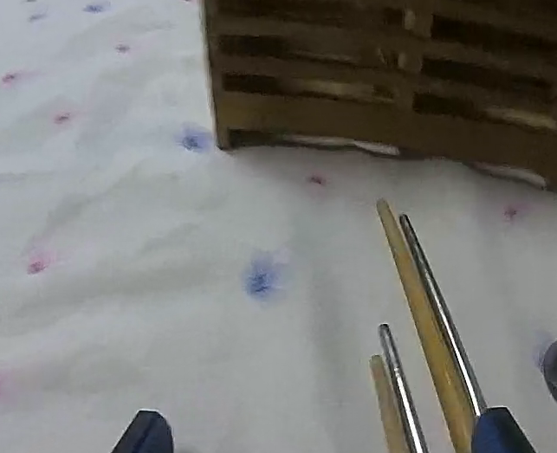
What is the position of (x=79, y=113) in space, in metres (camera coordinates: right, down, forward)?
(-0.099, -0.057, 0.252)

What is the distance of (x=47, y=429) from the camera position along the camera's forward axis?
0.149m

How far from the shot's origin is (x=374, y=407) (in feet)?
0.519

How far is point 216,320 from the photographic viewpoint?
0.178 meters

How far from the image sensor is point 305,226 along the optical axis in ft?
0.667

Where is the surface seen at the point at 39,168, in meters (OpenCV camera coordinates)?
(-0.108, -0.027, 0.226)

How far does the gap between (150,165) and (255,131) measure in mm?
47

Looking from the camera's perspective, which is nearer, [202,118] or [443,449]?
[443,449]

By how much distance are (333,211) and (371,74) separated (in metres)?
0.055

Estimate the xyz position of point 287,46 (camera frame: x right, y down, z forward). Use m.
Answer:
(0.003, -0.067, 0.194)

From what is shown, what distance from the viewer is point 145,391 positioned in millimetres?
160

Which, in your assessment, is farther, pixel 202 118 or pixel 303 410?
pixel 202 118

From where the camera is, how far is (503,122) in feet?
0.659

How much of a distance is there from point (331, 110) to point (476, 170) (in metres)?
0.070

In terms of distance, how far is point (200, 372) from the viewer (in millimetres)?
166

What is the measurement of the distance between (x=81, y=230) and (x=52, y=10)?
20.9 centimetres

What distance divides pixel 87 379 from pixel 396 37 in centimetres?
15.5

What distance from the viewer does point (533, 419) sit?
154 millimetres

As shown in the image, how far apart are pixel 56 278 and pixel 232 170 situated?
8.4 cm

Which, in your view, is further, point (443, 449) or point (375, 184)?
point (375, 184)

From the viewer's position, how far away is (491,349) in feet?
0.560
